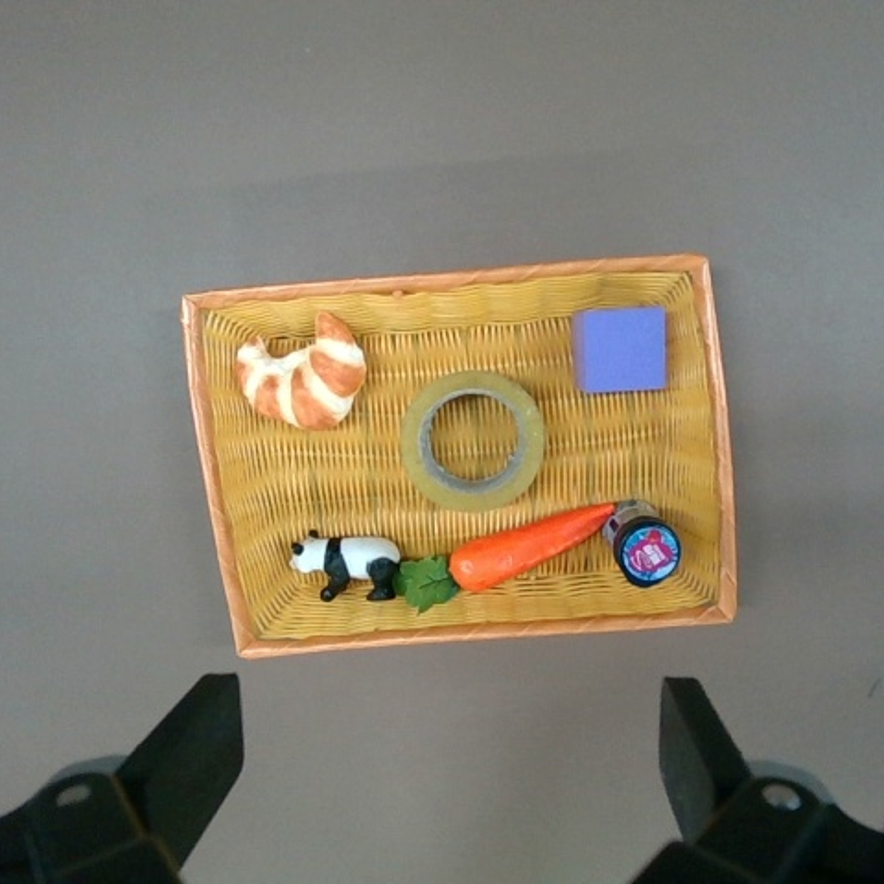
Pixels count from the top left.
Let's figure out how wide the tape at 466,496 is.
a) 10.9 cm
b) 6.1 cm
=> a
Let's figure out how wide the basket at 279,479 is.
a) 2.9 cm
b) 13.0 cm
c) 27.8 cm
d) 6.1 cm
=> c
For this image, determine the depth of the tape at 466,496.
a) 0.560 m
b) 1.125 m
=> a
